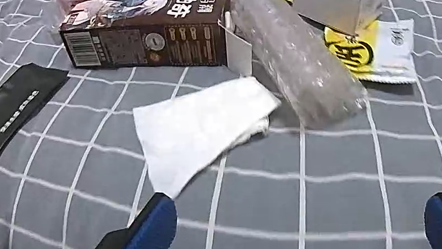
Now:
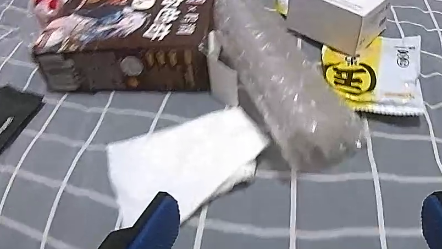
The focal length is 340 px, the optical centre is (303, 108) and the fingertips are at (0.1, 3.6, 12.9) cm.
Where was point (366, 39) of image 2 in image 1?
[364, 21]
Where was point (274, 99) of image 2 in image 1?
[285, 60]
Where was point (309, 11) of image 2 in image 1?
out of view
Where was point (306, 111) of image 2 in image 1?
[313, 71]
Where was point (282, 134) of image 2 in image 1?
[292, 92]
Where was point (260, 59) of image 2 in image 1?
[273, 29]
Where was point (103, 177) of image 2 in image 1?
[129, 135]
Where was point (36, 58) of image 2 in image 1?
[63, 36]
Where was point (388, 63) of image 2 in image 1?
[384, 42]
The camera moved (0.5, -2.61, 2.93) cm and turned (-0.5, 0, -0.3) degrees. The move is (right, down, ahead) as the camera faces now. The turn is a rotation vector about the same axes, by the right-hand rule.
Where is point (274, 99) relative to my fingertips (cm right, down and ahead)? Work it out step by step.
In image 1: (285, 60)
Lens distortion: small
Corrected for the turn = (285, 60) rotated by (0.5, 0, 0.3) degrees = (285, 57)
Disparity in y = 57 - 99 = -42 px
Pixels from centre = 57 - 108 = -51 px
Depth = (focal length * move down - pixels from centre * move ahead) / disparity = (340 * (-2.61) - (-51) * 2.93) / (-42) = (-887.4 - (-149.43)) / (-42) = -737.97 / (-42) = 17.6 cm
Right of the camera = (x - centre x) * depth / focal length = (274 - 303) * 17.6 / 340 = -1.5 cm
Down from the camera = (y - centre y) * depth / focal length = (99 - 108) * 17.6 / 340 = -0.5 cm
From the fingertips = (right, down, depth) - fingertips = (-1.5, -0.5, 17.6) - (0.1, 3.6, 12.9) = (-1.6, -4.1, 4.7) cm
Between the fingers? no
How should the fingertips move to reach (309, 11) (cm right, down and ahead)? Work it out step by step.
In image 1: out of view, so can't triangulate
Depth ~ 27.7 cm
Right of the camera ~ 0.5 cm
Down from the camera ~ -8.1 cm
From the fingertips = (right, down, depth) - fingertips = (0.5, -8.1, 27.7) - (0.1, 3.6, 12.9) = (0.4, -11.7, 14.8) cm
Between the fingers? no
